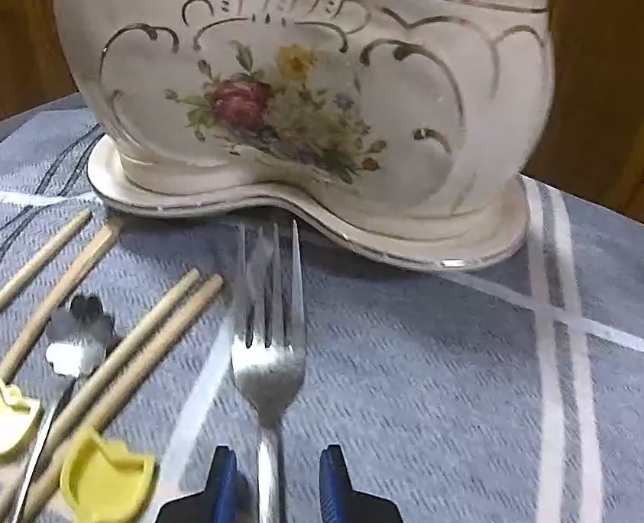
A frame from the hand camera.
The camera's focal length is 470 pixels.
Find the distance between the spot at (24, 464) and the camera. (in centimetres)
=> about 11.3cm
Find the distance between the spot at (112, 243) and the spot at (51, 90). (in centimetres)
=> about 140.9cm
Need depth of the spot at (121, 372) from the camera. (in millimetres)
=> about 141mm
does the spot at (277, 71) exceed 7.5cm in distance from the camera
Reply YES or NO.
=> YES
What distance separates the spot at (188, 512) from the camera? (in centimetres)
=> about 8.3cm
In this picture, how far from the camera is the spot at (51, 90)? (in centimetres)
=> about 124.2cm
